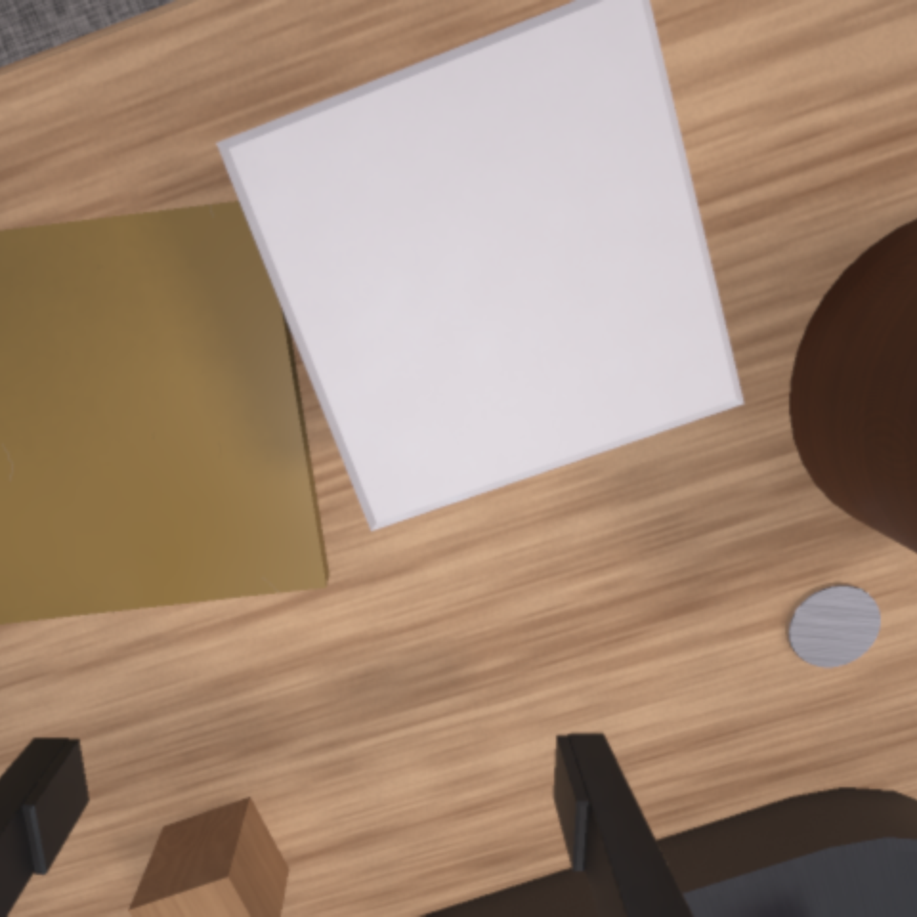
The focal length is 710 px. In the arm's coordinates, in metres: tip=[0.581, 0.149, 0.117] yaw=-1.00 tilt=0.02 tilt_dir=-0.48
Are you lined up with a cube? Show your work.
Cube: pixel (214, 868)
Spot straight below the gripper: (337, 649)
Error right in the image ≈ -0.025 m
Error up in the image ≈ -0.040 m
Image right, in the arm's axes = (cos(yaw), sin(yaw)) = (cos(-1.00), sin(-1.00)) = (0.540, -0.841)
Image up, in the arm's axes = (-sin(yaw), cos(yaw)) = (0.841, 0.540)
Move = error right × image right + error up × image up = -0.025 × (0.540, -0.841) + (-0.040) × (0.841, 0.540) = (-0.047, -0.001) m
New position = tip + move = (0.581, 0.149) + (-0.047, -0.001) = (0.534, 0.148) m
Distance to move = √((-0.047)² + (-0.001)²) = 0.047 m
Lined up (within 0.02 m)? 0.047 ≥ 0.02, so no
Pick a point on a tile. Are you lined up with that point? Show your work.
Tile: pixel (98, 413)
Spot straight below the gripper: (337, 649)
Error right in the image ≈ -0.043 m
Error up in the image ≈ 0.056 m
Image right, in the arm's axes = (cos(yaw), sin(yaw)) = (cos(-1.00), sin(-1.00)) = (0.540, -0.841)
Image up, in the arm's axes = (-sin(yaw), cos(yaw)) = (0.841, 0.540)
Move = error right × image right + error up × image up = -0.043 × (0.540, -0.841) + 0.056 × (0.841, 0.540) = (0.024, 0.066) m
New position = tip + move = (0.581, 0.149) + (0.024, 0.066) = (0.605, 0.215) m
Distance to move = √(0.024² + 0.066²) = 0.070 m
Lined up (within 0.02 m)? 0.070 ≥ 0.02, so no
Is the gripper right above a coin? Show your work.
Coin: pixel (833, 625)
Spot straight below the gripper: (337, 649)
Error right in the image ≈ 0.109 m
Error up in the image ≈ 0.005 m
Image right, in the arm's axes = (cos(yaw), sin(yaw)) = (cos(-1.00), sin(-1.00)) = (0.540, -0.841)
Image up, in the arm's axes = (-sin(yaw), cos(yaw)) = (0.841, 0.540)
Move = error right × image right + error up × image up = 0.109 × (0.540, -0.841) + 0.005 × (0.841, 0.540) = (0.063, -0.089) m
New position = tip + move = (0.581, 0.149) + (0.063, -0.089) = (0.644, 0.060) m
Distance to move = √(0.063² + (-0.089)²) = 0.109 m
Lined up (within 0.02 m)? 0.109 ≥ 0.02, so no
